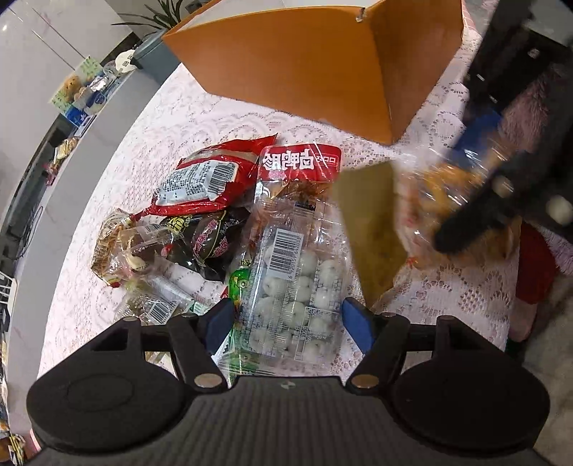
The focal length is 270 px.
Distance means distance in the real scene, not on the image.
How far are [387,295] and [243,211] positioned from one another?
0.114 m

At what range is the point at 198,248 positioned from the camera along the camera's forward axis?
17.9 cm

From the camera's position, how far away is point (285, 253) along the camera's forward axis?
0.147 metres

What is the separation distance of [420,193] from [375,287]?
1.96 inches

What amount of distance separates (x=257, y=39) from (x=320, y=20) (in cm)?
6.7

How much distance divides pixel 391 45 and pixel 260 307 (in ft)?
0.557

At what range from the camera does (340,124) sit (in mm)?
197

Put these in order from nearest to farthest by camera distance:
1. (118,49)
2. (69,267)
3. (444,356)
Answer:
(444,356)
(69,267)
(118,49)

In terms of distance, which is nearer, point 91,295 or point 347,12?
point 347,12

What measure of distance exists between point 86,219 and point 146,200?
0.177 m

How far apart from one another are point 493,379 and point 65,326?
453mm

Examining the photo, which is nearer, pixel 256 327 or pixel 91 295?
pixel 256 327

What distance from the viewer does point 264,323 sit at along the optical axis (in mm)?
136

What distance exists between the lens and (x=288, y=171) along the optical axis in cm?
18.0

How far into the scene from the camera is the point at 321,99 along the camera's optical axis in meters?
0.185

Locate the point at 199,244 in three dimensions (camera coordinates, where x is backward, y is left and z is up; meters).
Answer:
(-0.180, 0.062, -0.004)

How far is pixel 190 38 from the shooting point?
20.2cm

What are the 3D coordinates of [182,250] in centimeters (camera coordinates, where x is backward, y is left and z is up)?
(-18.7, 7.7, -0.9)

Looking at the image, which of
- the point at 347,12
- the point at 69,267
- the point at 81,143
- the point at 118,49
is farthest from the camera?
the point at 118,49

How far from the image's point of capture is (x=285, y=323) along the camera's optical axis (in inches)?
5.35

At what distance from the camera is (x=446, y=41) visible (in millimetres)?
163

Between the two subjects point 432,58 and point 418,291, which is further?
point 432,58

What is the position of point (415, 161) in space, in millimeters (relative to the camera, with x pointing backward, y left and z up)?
(-167, -89, 54)
